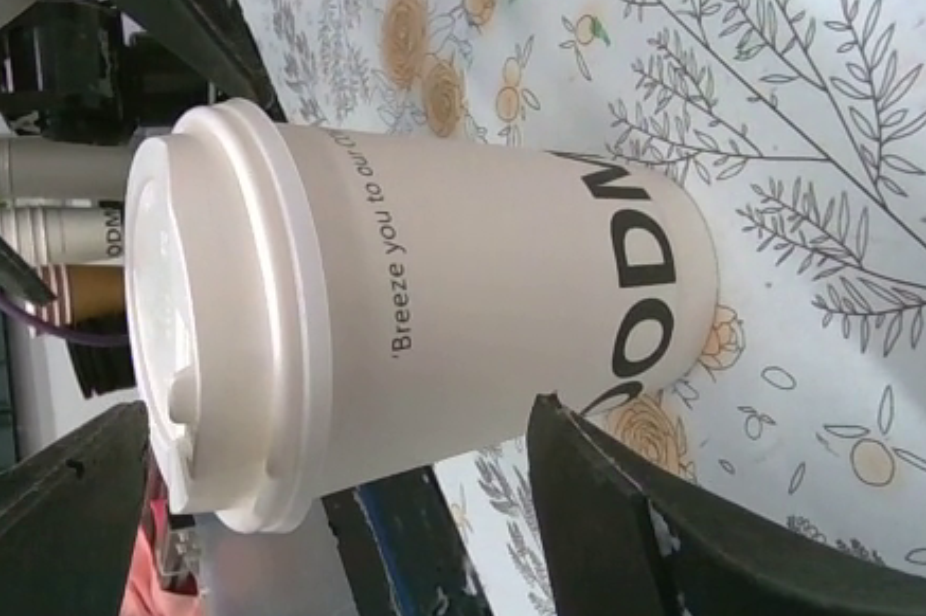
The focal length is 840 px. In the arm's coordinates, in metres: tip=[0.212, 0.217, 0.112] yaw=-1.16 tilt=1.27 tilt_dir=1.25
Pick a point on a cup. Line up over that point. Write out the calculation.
Cup: pixel (452, 327)
Going straight down, the gripper lands at: (338, 421)
Error right in the image ~ -0.002 m
Error up in the image ~ 0.015 m
Image right, in the arm's axes = (cos(yaw), sin(yaw)) = (cos(-1.16), sin(-1.16)) = (0.399, -0.917)
Image up, in the arm's axes = (-sin(yaw), cos(yaw)) = (0.917, 0.399)
Move = error right * image right + error up * image up = -0.002 * (0.399, -0.917) + 0.015 * (0.917, 0.399) = (0.013, 0.008) m
Target = tip + move = (0.212, 0.217) + (0.013, 0.008) = (0.225, 0.225) m
Length of the move = sqrt(0.013**2 + 0.008**2) = 0.015 m
Lined up already (within 0.02 m)? 0.015 < 0.02, so yes
